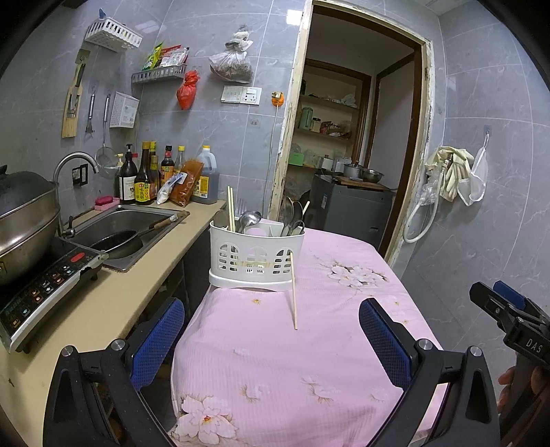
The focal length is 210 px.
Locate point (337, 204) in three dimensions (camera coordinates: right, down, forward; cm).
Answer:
(42.6, -22.9, 133.0)

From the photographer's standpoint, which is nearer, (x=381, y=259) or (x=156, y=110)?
(x=381, y=259)

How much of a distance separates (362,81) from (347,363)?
2.483 meters

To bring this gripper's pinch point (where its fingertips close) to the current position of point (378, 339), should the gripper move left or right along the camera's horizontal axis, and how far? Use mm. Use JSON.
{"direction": "right", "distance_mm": 51}

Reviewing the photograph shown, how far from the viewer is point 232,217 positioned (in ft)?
1.400

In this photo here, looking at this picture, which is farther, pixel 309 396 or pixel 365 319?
pixel 309 396

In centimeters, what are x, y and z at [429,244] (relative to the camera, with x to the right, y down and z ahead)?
(83.2, 2.4, 89.6)

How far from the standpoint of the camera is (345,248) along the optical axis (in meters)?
0.685

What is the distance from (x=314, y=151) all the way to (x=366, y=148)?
0.565m

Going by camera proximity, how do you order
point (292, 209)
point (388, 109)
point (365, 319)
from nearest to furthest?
point (365, 319)
point (292, 209)
point (388, 109)

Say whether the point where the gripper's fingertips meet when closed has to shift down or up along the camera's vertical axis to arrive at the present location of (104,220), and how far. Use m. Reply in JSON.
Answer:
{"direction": "up", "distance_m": 0.106}

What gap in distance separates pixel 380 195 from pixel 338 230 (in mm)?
402

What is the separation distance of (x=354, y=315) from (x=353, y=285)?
0.389ft

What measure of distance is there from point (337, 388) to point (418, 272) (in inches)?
40.01

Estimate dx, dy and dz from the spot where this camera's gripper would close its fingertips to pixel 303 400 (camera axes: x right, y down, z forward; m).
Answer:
(0.040, 0.171, 0.083)

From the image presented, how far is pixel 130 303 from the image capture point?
12.17 inches

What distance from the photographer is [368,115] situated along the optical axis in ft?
5.725

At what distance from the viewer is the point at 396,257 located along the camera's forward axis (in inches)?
42.10

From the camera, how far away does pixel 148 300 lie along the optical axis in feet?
1.126

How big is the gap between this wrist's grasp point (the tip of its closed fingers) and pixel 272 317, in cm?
26.2

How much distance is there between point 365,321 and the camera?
0.100 meters

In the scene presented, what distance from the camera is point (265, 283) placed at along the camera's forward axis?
0.428 meters

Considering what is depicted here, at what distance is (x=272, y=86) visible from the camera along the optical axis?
2.468 ft

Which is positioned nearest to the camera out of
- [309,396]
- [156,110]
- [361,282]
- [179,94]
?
[309,396]

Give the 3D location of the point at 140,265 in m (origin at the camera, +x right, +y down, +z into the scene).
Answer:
(-0.299, 0.059, 0.414)

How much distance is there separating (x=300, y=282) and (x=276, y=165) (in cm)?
60.9

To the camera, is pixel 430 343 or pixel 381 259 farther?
pixel 381 259
